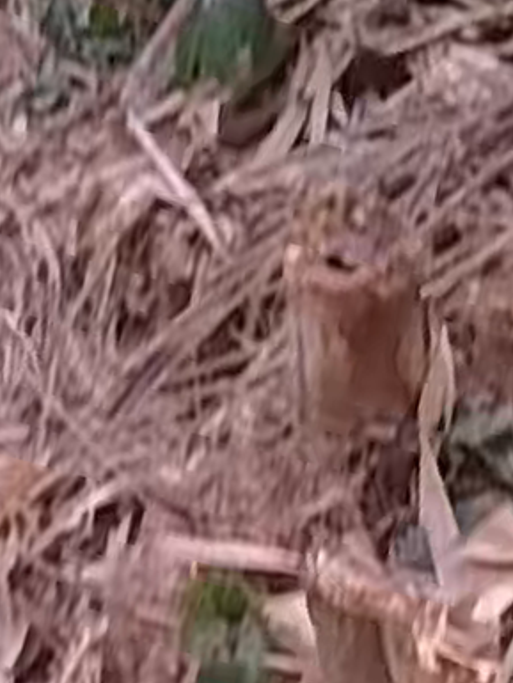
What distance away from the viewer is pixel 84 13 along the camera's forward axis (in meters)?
2.845

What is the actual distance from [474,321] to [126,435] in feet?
1.434

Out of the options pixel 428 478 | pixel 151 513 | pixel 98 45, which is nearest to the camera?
pixel 428 478

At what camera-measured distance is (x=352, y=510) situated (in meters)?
1.181

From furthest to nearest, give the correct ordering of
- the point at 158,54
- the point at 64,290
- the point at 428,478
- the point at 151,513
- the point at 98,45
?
1. the point at 98,45
2. the point at 158,54
3. the point at 64,290
4. the point at 151,513
5. the point at 428,478

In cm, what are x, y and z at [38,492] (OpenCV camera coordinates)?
(-22.5, 15.6, 140.1)

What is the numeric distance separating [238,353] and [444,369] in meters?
0.362

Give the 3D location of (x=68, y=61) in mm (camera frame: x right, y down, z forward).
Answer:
(-385, -577, 2763)

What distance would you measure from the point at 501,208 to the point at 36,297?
588mm

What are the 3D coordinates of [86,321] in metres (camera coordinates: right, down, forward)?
(-0.208, -0.024, 1.652)

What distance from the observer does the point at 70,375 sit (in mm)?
1632

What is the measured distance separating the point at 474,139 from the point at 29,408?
0.598 metres

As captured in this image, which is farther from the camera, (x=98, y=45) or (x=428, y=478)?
(x=98, y=45)

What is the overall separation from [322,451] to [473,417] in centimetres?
14.0

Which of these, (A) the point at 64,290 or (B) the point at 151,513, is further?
(A) the point at 64,290

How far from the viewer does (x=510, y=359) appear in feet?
3.954

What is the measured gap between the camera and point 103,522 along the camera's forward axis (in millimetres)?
1385

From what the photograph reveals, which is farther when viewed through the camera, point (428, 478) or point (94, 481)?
point (94, 481)

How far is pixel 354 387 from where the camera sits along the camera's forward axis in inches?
45.53

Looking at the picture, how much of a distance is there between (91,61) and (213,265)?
1.300 meters

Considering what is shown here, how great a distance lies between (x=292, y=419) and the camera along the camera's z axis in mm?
1224

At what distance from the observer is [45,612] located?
1320mm

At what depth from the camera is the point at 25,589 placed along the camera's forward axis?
1344mm
